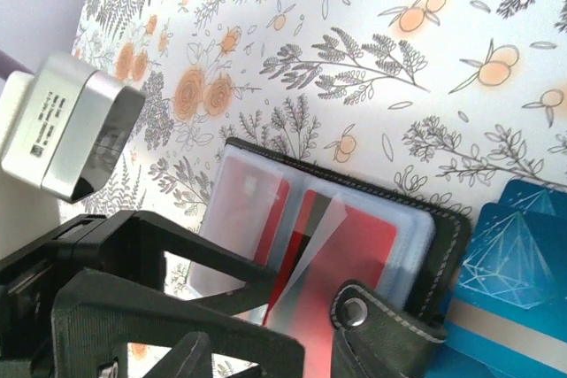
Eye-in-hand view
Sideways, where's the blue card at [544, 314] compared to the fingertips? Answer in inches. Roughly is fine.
3 inches right.

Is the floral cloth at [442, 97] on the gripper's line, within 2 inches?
No.

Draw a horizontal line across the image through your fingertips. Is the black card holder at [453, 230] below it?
No.

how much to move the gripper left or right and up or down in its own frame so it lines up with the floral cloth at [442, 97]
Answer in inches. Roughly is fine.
Move the gripper 3 inches right and 2 inches up.

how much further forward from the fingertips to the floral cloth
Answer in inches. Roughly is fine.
4 inches.

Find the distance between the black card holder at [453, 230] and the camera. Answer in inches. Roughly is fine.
6 inches.

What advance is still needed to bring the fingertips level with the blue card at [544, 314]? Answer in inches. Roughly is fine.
1 inch.

